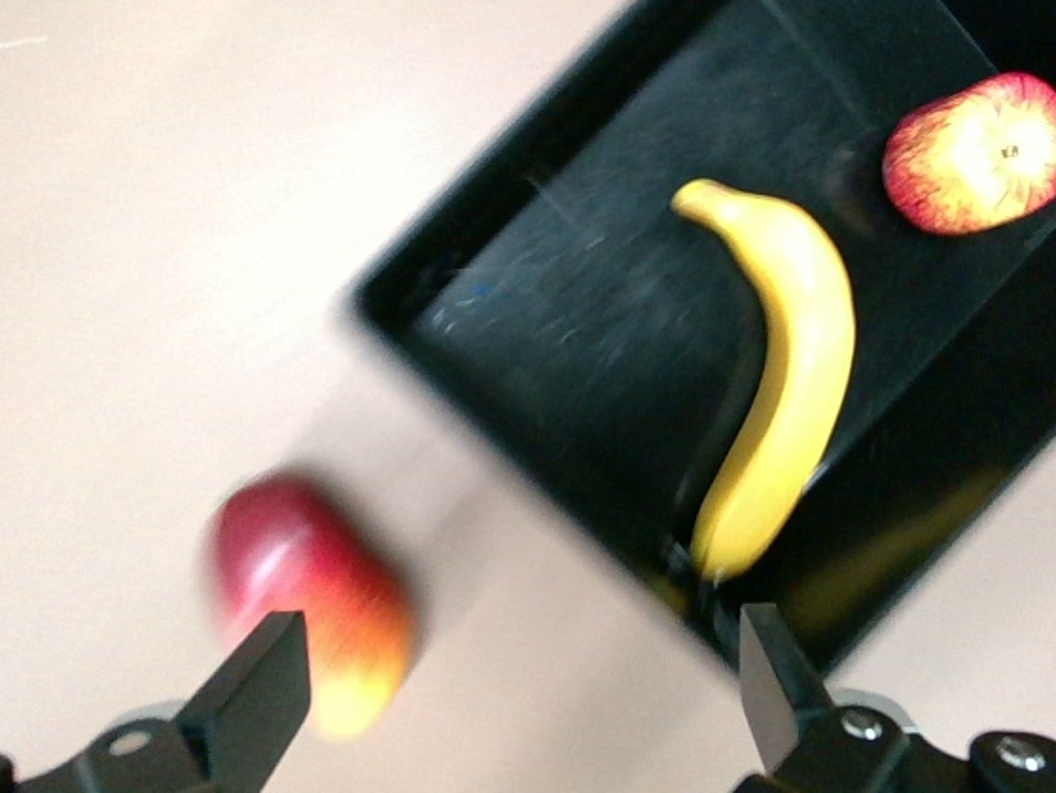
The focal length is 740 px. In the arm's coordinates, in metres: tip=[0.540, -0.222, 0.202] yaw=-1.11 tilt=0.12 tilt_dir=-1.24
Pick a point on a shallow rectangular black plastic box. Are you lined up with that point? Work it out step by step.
Shallow rectangular black plastic box: at (583, 320)
Where the gripper would land: (513, 483)
Offset right in the picture ≈ 0.039 m
Offset up in the picture ≈ 0.054 m
Picture right, in the arm's axes = (cos(yaw), sin(yaw)) = (cos(-1.11), sin(-1.11)) = (0.445, -0.896)
Picture up, in the arm's axes = (-sin(yaw), cos(yaw)) = (0.896, 0.445)
Move = offset right × picture right + offset up × picture up = 0.039 × (0.445, -0.896) + 0.054 × (0.896, 0.445) = (0.066, -0.011) m
New position = tip + move = (0.540, -0.222) + (0.066, -0.011) = (0.606, -0.233) m
Distance to move = √(0.066² + (-0.011)²) = 0.067 m
Lined up (within 0.02 m)? 0.067 ≥ 0.02, so no
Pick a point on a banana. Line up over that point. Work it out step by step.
Banana: at (782, 248)
Where the gripper would land: (513, 483)
Offset right in the picture ≈ 0.129 m
Offset up in the picture ≈ 0.088 m
Picture right, in the arm's axes = (cos(yaw), sin(yaw)) = (cos(-1.11), sin(-1.11)) = (0.445, -0.896)
Picture up, in the arm's axes = (-sin(yaw), cos(yaw)) = (0.896, 0.445)
Move = offset right × picture right + offset up × picture up = 0.129 × (0.445, -0.896) + 0.088 × (0.896, 0.445) = (0.136, -0.076) m
New position = tip + move = (0.540, -0.222) + (0.136, -0.076) = (0.676, -0.298) m
Distance to move = √(0.136² + (-0.076)²) = 0.156 m
Lined up before the move (within 0.02 m)? 0.156 ≥ 0.02, so no
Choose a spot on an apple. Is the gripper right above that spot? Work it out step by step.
Apple: at (975, 159)
Where the gripper would land: (513, 483)
Offset right in the picture ≈ 0.208 m
Offset up in the picture ≈ 0.125 m
Picture right, in the arm's axes = (cos(yaw), sin(yaw)) = (cos(-1.11), sin(-1.11)) = (0.445, -0.896)
Picture up, in the arm's axes = (-sin(yaw), cos(yaw)) = (0.896, 0.445)
Move = offset right × picture right + offset up × picture up = 0.208 × (0.445, -0.896) + 0.125 × (0.896, 0.445) = (0.205, -0.131) m
New position = tip + move = (0.540, -0.222) + (0.205, -0.131) = (0.745, -0.353) m
Distance to move = √(0.205² + (-0.131)²) = 0.243 m
Lined up (within 0.02 m)? 0.243 ≥ 0.02, so no
